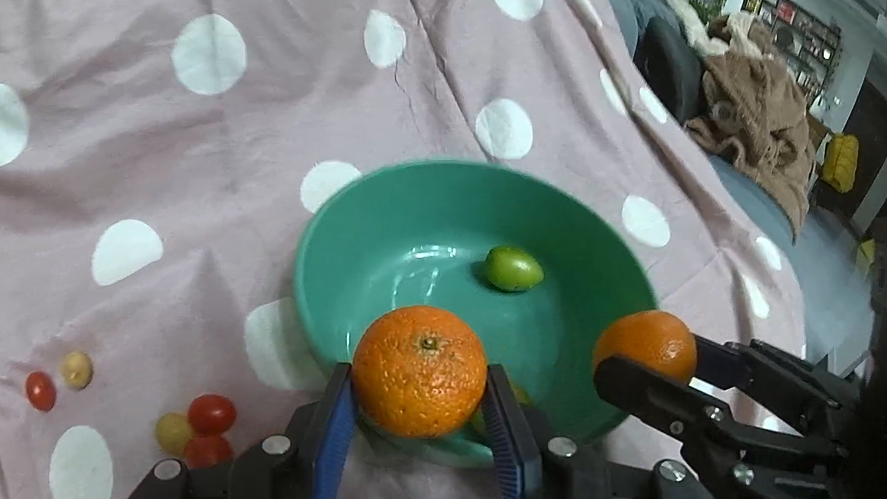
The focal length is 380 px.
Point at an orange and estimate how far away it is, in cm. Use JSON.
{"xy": [420, 370], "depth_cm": 9.7}
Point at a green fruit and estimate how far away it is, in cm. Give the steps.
Pixel: (512, 269)
Endpoints: (484, 269), (542, 269)
Span in pixels = 542 - 484 = 58 px
Physical span: about 4.4 cm
Distance = focal length * physical span / span in pixels = 380 * 4.4 / 58 = 28.8 cm
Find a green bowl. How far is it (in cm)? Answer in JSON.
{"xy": [325, 272], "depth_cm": 20.6}
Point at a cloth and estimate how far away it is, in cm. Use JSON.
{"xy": [239, 124], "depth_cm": 28.6}
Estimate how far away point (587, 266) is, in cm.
25.5
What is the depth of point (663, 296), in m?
0.317
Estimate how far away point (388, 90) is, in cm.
37.8
